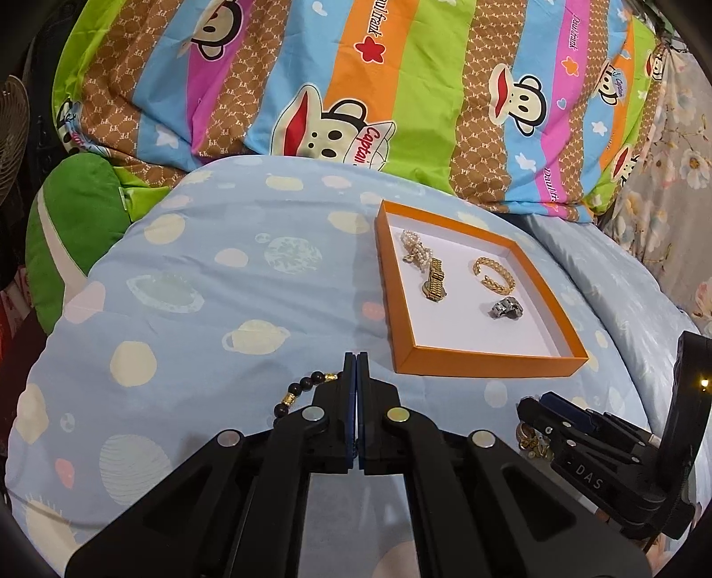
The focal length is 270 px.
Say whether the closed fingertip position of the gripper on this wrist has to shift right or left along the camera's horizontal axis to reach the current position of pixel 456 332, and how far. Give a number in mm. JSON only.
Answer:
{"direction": "right", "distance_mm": 85}

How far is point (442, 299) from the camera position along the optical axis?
247mm

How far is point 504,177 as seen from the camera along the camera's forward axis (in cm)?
47.9

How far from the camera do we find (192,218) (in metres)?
0.236

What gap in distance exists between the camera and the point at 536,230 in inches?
19.34

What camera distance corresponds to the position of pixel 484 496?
46mm

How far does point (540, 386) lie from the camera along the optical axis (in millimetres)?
193

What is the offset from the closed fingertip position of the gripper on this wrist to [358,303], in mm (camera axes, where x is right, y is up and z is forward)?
(2, 23, 84)

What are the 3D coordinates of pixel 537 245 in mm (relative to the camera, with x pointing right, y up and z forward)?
(374, 90, 469)

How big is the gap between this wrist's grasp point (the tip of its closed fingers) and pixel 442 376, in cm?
8.3

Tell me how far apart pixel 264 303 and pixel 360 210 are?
190 mm

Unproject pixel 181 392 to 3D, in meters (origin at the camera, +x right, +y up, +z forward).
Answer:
(-0.100, -0.059, 0.125)

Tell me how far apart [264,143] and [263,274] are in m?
0.324

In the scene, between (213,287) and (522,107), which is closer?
(213,287)

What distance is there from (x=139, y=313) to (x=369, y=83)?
50.3 centimetres

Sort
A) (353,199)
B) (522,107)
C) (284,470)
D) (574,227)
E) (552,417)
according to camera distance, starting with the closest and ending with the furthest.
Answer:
(284,470) < (552,417) < (353,199) < (522,107) < (574,227)

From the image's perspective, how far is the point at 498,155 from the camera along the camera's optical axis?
0.495 m

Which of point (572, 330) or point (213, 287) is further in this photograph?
point (572, 330)

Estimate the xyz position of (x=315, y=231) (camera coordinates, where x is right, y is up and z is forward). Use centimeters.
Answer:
(-4.1, 5.8, 27.0)

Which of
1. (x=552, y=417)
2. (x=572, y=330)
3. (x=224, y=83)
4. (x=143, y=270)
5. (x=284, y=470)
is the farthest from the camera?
(x=224, y=83)

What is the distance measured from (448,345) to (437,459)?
0.528ft

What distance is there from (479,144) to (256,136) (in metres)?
0.455

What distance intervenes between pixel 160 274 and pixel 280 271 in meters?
0.102

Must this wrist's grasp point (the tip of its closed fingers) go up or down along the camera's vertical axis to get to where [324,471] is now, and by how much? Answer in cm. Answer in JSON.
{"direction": "down", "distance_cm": 1.7}

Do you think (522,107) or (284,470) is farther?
(522,107)

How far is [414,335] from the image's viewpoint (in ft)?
0.670

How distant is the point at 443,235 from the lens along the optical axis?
330mm
